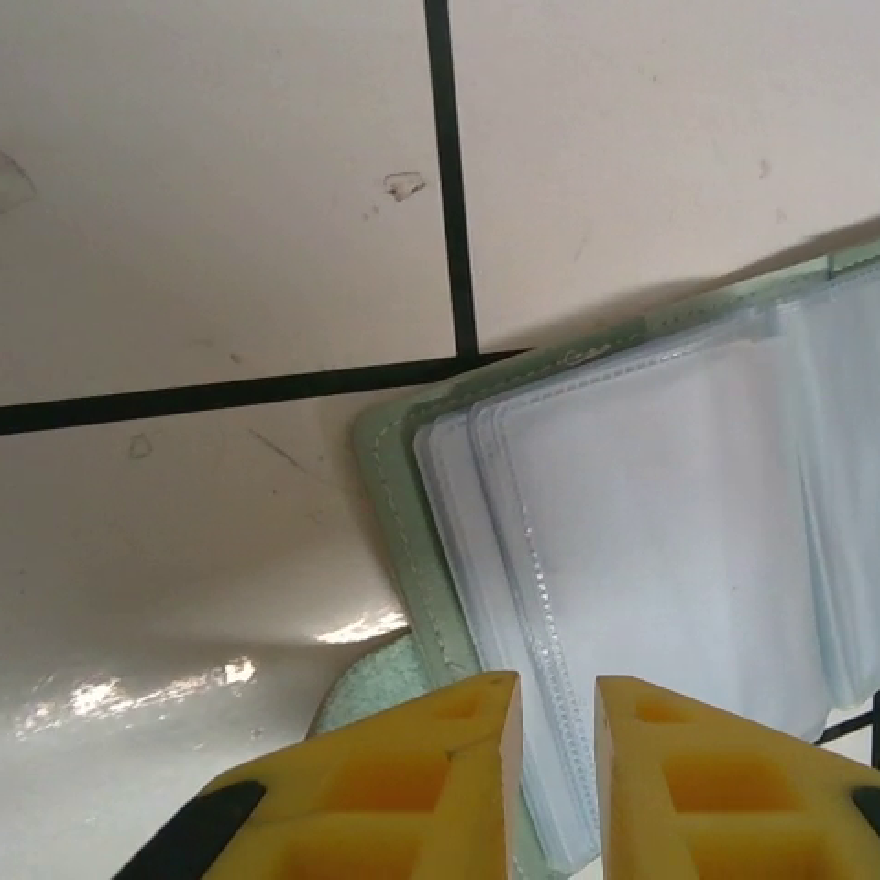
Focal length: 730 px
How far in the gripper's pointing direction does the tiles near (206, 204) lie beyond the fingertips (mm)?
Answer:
Close to 40 mm.
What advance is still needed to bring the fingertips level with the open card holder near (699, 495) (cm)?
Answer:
5.2 cm from the fingertips.
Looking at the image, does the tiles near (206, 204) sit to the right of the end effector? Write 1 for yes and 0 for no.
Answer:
0
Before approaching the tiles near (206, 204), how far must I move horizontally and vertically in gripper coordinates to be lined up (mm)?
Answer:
Move 51 mm left and 57 mm up.
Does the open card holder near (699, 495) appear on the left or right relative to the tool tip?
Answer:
My answer: right.
